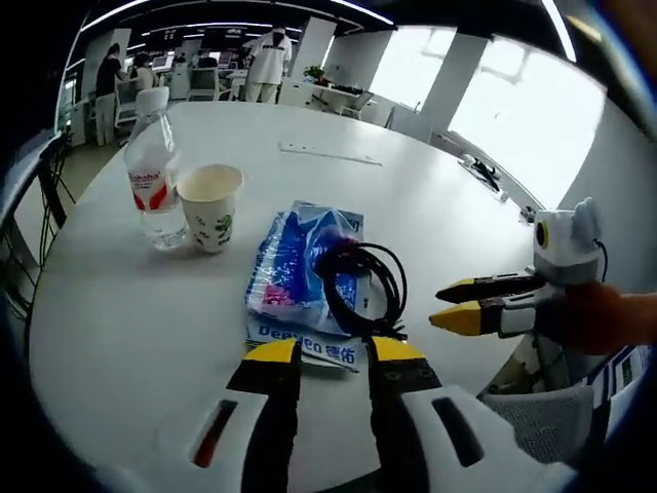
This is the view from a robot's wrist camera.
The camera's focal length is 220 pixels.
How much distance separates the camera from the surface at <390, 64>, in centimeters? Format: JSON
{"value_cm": 302.5}
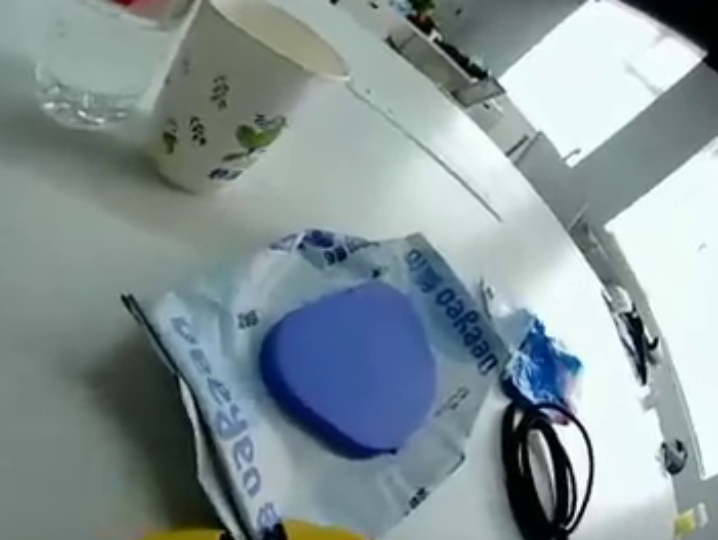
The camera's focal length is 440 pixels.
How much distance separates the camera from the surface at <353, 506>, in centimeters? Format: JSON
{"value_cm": 14.6}
